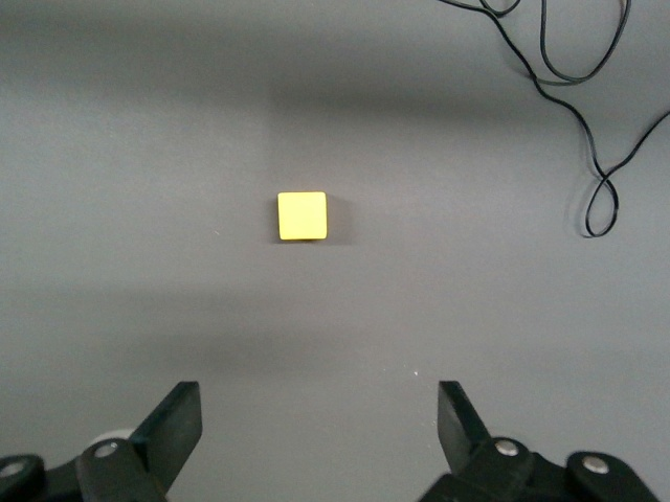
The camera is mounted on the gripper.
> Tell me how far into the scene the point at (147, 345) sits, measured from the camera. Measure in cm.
Roughly 50.0 cm from the viewpoint.
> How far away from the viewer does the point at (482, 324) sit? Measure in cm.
I'd say 50.5 cm.
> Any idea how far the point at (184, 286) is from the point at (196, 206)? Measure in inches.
Just about 3.9 in.
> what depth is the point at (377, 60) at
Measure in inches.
18.2 in.
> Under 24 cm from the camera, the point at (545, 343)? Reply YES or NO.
NO
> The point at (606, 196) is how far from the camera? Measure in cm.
That's 48.8 cm.
